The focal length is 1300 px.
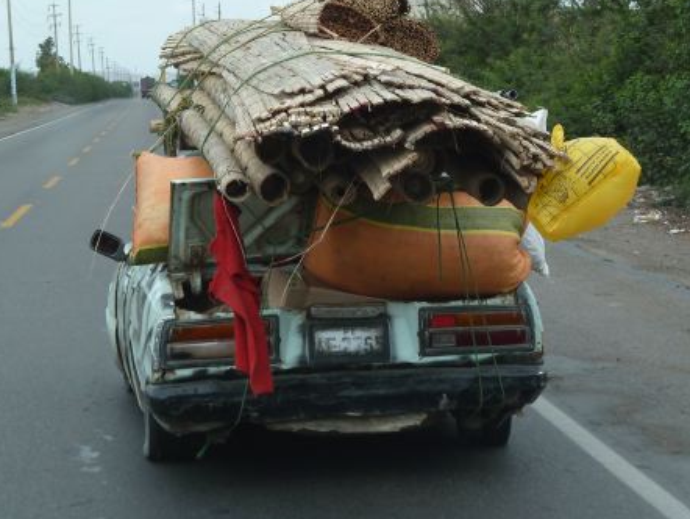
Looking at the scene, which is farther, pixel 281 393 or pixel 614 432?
pixel 614 432

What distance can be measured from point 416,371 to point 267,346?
69 centimetres

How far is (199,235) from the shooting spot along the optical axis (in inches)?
225

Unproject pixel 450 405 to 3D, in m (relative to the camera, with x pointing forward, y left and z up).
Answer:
(5.83, -0.47, -0.66)

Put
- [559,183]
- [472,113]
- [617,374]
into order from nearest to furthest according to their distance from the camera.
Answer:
[472,113]
[559,183]
[617,374]

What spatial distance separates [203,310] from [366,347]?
74 centimetres

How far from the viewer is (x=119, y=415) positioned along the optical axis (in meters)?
7.39

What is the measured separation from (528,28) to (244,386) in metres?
27.4

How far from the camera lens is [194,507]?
576 cm

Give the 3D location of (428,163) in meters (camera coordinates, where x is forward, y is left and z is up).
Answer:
(4.93, -0.32, 0.36)

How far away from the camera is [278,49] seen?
6242 millimetres

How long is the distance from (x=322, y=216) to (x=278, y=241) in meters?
0.33

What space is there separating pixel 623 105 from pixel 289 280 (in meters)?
16.2

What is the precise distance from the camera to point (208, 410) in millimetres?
5623

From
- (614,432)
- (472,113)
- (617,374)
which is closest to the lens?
(472,113)

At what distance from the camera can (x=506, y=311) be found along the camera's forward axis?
584cm

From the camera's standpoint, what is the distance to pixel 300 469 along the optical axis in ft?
20.7

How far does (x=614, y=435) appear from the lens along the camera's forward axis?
6.84 meters

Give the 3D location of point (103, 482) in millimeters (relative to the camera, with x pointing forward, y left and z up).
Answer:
(6121, 1126, -1039)

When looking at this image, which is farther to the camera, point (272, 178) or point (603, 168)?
point (603, 168)

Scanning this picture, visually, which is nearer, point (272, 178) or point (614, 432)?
point (272, 178)

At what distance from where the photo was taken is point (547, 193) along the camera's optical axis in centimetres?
586

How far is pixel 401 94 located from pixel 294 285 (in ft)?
4.28
